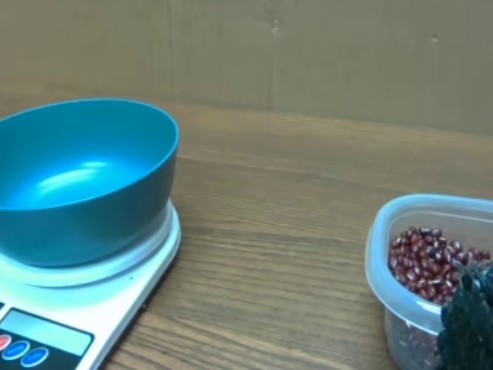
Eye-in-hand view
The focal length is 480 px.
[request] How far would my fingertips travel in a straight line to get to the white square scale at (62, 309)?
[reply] Approx. 25.7 cm
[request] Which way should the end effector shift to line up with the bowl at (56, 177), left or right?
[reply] Left
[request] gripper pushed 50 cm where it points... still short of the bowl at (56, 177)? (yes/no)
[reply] No
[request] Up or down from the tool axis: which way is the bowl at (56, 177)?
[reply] Down
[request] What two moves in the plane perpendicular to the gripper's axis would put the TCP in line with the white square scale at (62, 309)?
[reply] Left: 10.7 cm, then down: 17.0 cm
